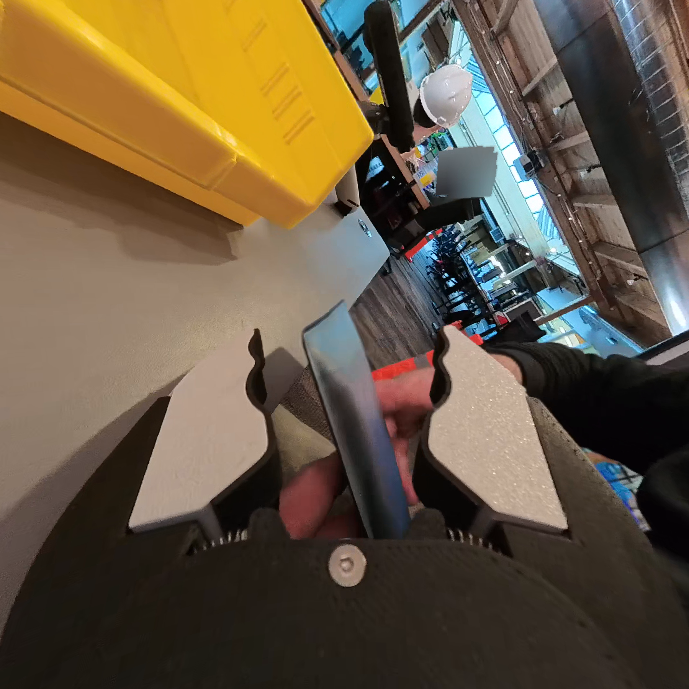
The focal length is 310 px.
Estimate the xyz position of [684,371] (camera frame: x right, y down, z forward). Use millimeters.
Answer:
(344, 28, 306)

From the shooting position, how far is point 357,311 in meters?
2.260

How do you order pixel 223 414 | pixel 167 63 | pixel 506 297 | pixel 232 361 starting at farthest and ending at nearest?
pixel 506 297 → pixel 167 63 → pixel 232 361 → pixel 223 414

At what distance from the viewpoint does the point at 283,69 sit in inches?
8.51

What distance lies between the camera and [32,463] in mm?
82

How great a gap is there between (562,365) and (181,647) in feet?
1.355

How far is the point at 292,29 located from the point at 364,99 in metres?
1.420

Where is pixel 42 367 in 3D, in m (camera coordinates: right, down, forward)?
(-0.090, 0.007, 0.093)

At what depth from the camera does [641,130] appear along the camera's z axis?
9.997 feet

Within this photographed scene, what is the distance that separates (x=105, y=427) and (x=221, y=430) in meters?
0.050

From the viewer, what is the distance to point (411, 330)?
325.7 centimetres

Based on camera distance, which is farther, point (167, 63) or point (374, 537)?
point (167, 63)

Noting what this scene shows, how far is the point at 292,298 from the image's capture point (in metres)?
0.227

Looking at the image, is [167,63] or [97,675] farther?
[167,63]

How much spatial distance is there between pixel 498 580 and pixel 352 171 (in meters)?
0.445

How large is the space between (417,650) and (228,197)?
0.191 meters

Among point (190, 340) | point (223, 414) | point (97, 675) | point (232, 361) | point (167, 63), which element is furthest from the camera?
point (167, 63)

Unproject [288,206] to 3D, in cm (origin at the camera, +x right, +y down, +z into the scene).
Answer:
(-3.4, -8.4, 19.1)

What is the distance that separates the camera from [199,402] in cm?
8.6

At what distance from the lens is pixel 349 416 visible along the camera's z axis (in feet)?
0.370

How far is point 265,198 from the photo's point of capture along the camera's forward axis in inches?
7.03

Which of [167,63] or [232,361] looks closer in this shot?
[232,361]

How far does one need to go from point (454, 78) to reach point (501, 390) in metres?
1.649
